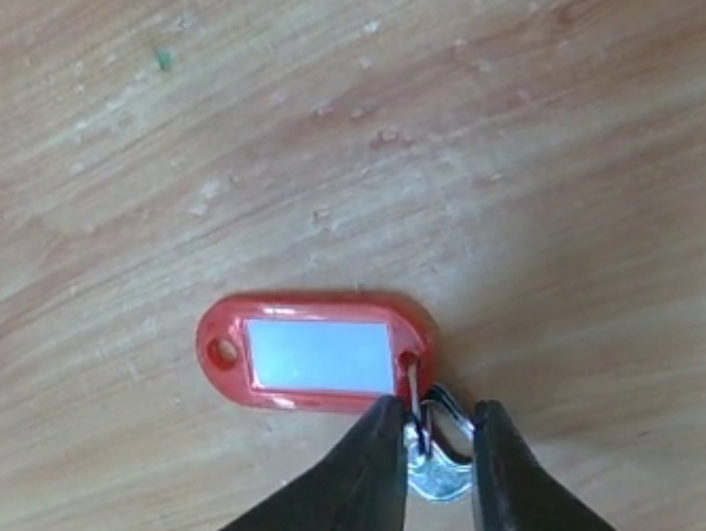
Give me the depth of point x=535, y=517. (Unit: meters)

About 0.087 meters

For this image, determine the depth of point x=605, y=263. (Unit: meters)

About 0.132 meters

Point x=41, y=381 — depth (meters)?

About 0.190 meters

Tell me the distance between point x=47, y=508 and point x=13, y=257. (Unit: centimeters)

About 6.3 centimeters

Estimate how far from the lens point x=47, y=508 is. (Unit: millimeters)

About 203 millimeters

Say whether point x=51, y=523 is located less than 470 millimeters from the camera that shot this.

Yes

